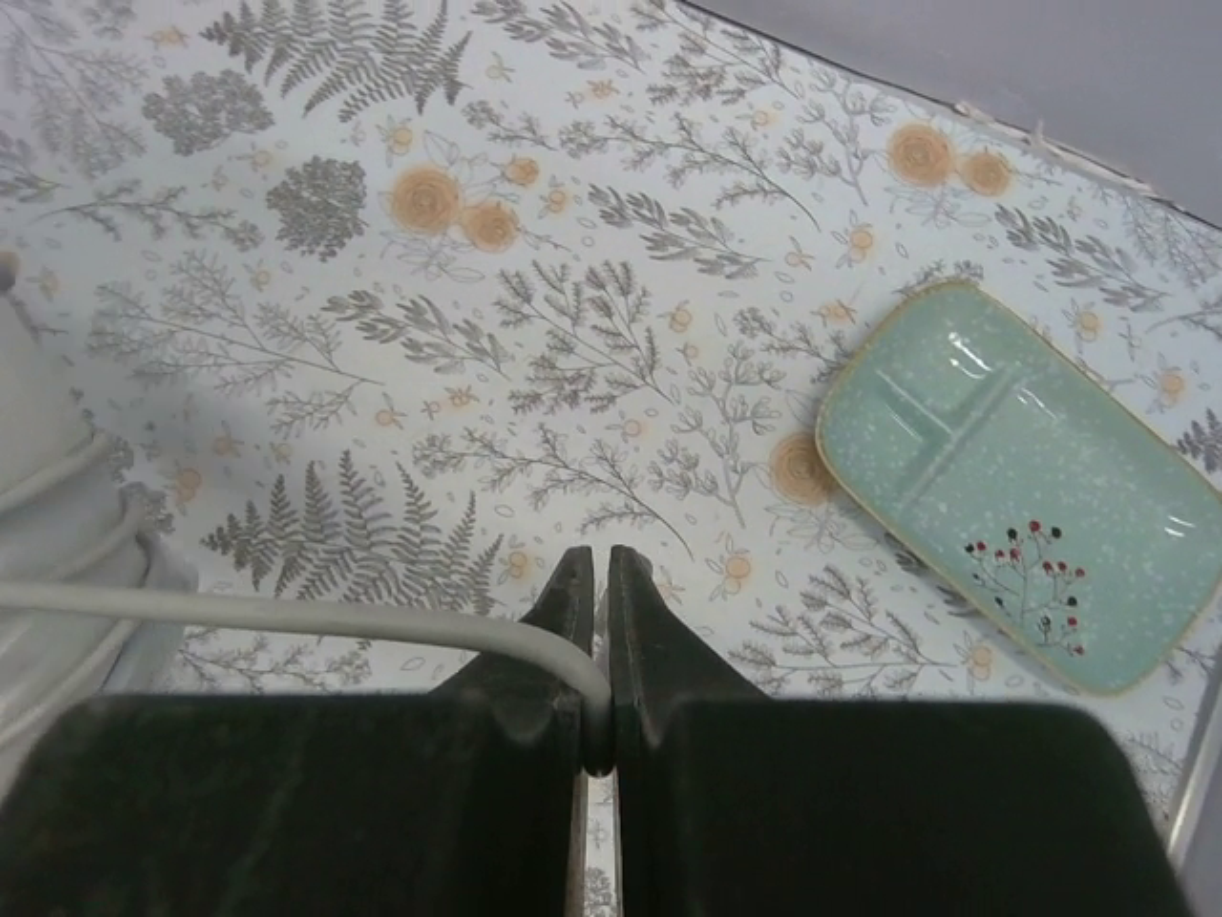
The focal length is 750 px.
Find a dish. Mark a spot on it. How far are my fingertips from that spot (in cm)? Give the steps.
Where the fingertips would meet: pixel (604, 563), depth ≈ 14.9 cm
Dish: pixel (969, 438), depth ≈ 40.4 cm
Forward = object depth − fingertip depth = 40.4 − 14.9 = 25.5 cm
Right of the fingertips ≈ 19.5 cm
Down from the fingertips ≈ -3.5 cm
Straight-line distance = √(forward² + right² + down²) = √(25.5² + 19.5² + (-3.5)²) = 32.3 cm
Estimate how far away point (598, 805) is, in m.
0.092
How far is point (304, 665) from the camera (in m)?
0.388
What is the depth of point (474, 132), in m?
0.435
